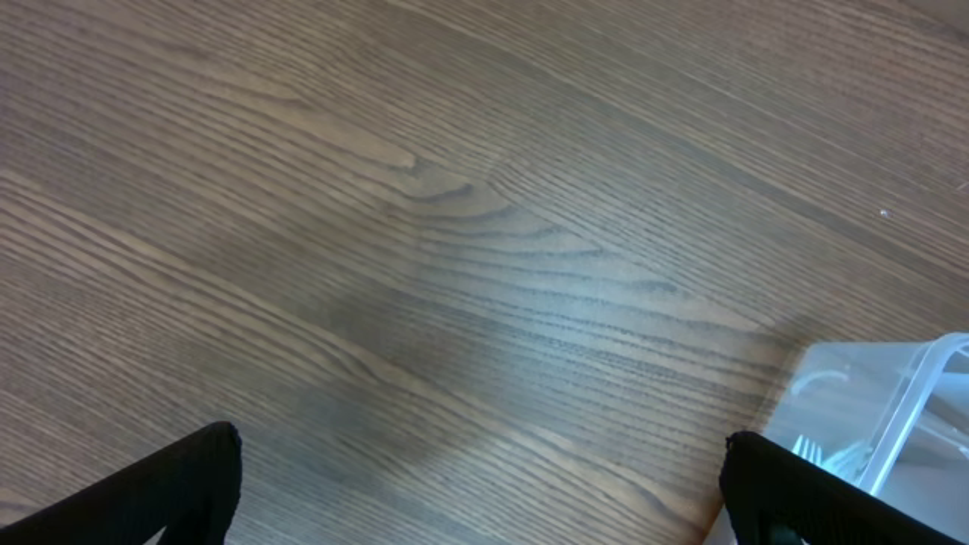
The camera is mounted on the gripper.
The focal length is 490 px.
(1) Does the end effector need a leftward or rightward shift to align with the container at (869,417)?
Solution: right
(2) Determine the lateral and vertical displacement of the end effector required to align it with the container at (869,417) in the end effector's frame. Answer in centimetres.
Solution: 18.9 cm to the right, then 9.6 cm down
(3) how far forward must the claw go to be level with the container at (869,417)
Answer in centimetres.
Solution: 11.3 cm
